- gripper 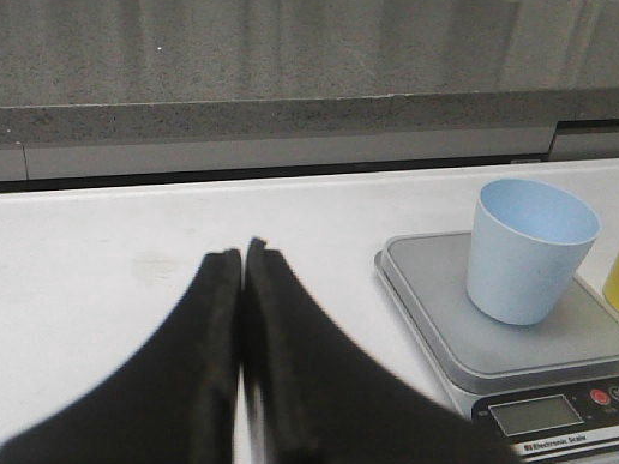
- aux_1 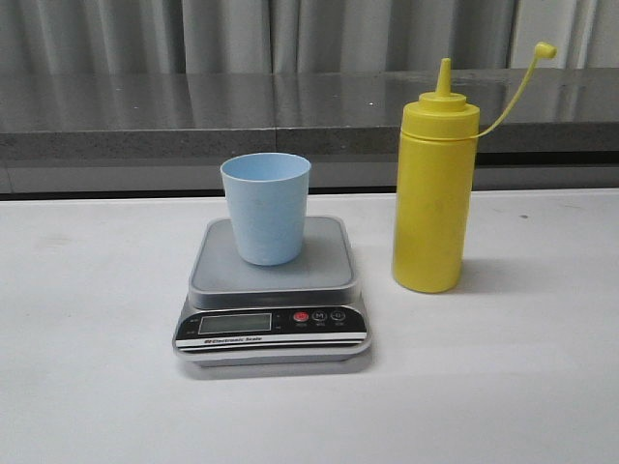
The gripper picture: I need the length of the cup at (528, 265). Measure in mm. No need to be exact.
101
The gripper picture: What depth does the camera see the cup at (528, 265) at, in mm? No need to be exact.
383
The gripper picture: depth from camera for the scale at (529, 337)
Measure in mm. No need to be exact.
407
